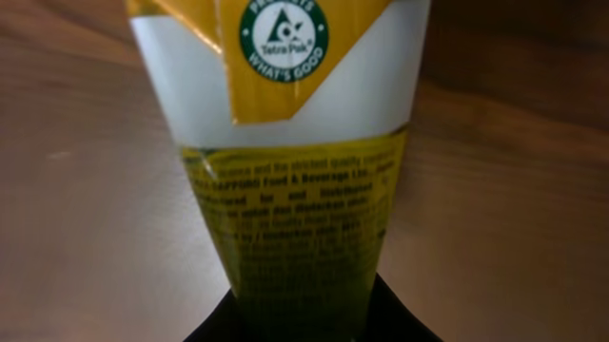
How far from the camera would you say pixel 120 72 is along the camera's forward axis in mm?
142

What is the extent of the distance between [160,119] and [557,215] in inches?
7.92

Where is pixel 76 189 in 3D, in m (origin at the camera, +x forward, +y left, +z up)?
(0.164, 0.121, -0.011)

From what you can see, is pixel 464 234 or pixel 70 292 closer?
pixel 464 234

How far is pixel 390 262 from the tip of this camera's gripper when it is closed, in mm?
89

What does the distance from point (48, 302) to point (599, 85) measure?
0.316 meters

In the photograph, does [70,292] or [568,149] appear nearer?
[568,149]

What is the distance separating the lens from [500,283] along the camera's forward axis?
0.549 ft

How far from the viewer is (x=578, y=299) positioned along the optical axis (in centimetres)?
16.7

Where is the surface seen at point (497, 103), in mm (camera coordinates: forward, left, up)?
(137, -87, 30)

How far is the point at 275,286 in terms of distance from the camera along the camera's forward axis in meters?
0.062

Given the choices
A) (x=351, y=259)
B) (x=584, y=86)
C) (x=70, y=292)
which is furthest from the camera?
(x=70, y=292)

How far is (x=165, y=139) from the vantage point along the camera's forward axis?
15.1cm

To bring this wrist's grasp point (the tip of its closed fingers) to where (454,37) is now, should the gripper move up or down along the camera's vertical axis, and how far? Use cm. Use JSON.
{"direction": "up", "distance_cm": 9.1}

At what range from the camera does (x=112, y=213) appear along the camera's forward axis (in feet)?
0.548

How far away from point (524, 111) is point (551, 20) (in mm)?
37

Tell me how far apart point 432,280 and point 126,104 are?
7.20 inches

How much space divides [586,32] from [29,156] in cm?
26.5

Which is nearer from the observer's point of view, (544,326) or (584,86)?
(584,86)

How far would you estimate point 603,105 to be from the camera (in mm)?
135

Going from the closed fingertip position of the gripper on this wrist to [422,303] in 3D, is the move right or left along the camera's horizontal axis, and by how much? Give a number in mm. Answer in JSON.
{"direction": "right", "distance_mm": 69}

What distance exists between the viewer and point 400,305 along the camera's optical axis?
0.064m

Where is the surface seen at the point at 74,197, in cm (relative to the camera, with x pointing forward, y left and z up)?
(16.5, 12.3, -1.5)

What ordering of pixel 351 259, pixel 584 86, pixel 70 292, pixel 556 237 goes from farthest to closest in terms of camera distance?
pixel 70 292 → pixel 556 237 → pixel 584 86 → pixel 351 259

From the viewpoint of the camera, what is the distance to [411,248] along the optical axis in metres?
0.164

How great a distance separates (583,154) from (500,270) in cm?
7.0

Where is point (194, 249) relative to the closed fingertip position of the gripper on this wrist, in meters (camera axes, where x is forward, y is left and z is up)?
(0.077, 0.059, -0.010)
